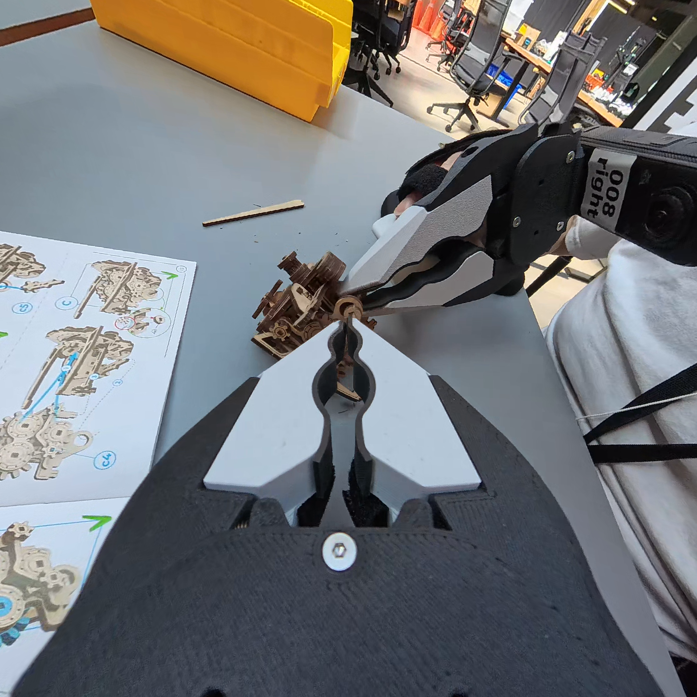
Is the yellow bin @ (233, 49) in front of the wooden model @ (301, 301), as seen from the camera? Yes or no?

no

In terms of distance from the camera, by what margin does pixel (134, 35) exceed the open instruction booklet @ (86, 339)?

Estimated 19.2 centimetres.

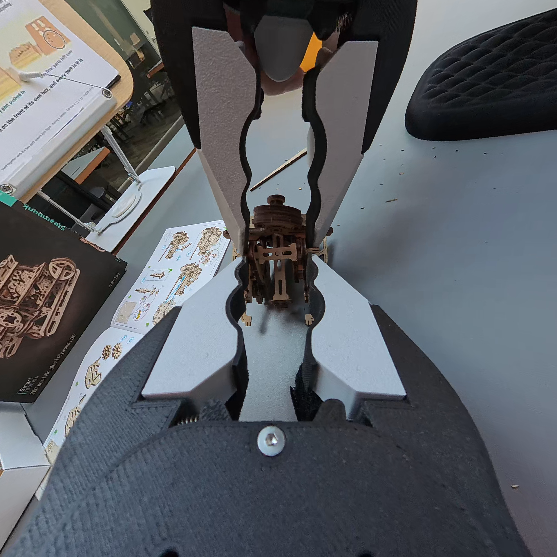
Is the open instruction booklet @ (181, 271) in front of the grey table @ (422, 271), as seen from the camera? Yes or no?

no

